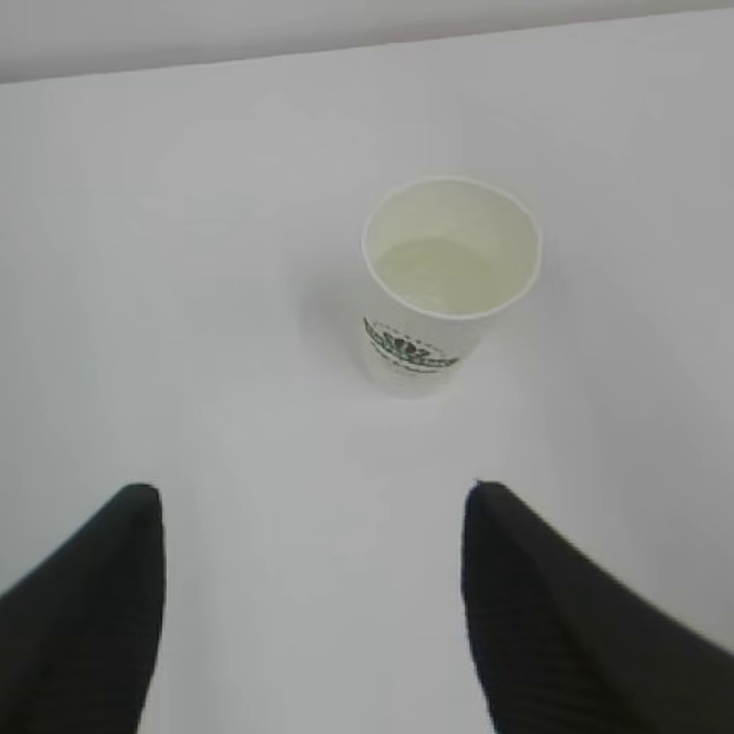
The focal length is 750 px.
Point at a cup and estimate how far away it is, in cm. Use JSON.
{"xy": [450, 245], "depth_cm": 41.3}
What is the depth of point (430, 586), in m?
0.394
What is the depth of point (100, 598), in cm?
8.8
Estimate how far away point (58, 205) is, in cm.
51.3
